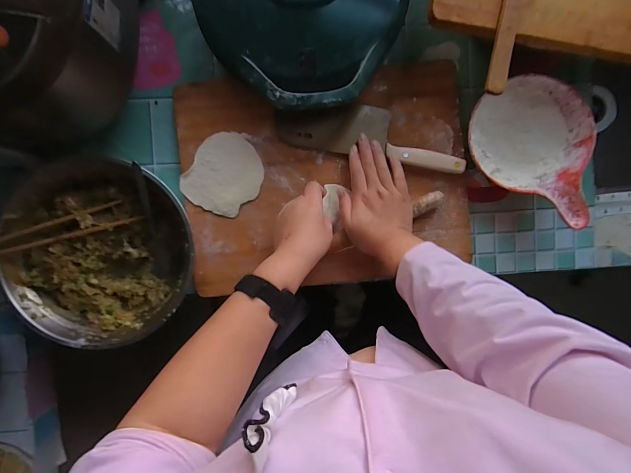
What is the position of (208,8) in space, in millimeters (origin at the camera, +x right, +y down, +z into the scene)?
(-138, -295, 435)

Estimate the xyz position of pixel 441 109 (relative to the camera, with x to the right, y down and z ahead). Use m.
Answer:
(0.192, -0.195, 0.514)

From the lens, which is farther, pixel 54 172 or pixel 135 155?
pixel 135 155

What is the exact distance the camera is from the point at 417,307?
0.393m

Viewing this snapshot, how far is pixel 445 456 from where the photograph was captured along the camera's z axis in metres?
0.170

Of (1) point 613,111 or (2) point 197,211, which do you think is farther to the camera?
(1) point 613,111

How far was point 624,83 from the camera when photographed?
0.724 metres

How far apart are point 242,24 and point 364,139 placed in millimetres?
216

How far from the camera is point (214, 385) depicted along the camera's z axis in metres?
0.310

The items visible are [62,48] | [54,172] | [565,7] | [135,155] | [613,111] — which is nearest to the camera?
[62,48]

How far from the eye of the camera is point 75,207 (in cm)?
46.2

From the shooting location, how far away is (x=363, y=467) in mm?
174

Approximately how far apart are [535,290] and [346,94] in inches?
64.32

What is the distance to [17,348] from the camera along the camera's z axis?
0.532 m

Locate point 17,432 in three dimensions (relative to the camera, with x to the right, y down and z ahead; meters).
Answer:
(-0.479, 0.315, 0.541)

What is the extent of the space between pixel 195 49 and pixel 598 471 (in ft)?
2.019

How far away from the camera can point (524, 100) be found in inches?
19.65

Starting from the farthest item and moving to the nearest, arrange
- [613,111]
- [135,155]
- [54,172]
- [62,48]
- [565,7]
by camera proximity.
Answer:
1. [613,111]
2. [135,155]
3. [54,172]
4. [565,7]
5. [62,48]

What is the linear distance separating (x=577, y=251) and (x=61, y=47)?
2.449ft

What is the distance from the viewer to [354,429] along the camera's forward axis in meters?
0.193

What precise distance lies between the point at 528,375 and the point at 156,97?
0.587 m

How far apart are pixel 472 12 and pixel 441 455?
1.548ft

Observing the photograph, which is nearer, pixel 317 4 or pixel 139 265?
pixel 317 4
